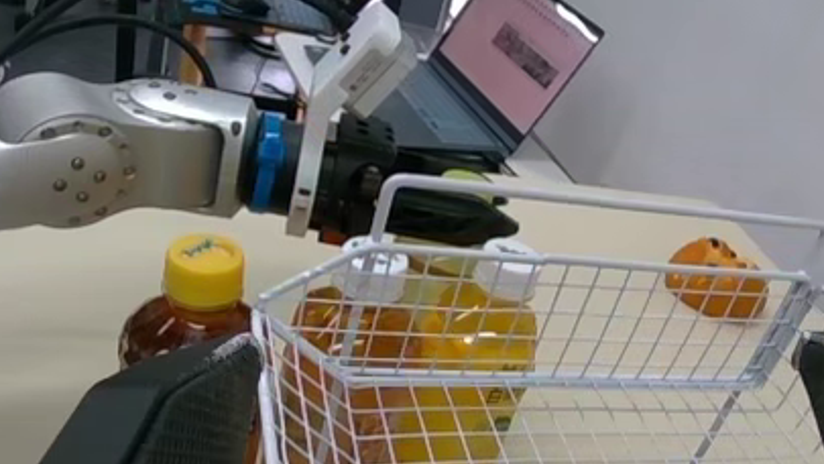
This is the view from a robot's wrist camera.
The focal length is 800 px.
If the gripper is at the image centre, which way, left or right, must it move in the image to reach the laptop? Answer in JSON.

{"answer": "right"}

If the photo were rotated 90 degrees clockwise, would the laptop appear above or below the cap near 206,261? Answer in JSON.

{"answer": "below"}

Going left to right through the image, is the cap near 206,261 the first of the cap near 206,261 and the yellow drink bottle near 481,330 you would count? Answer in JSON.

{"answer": "yes"}

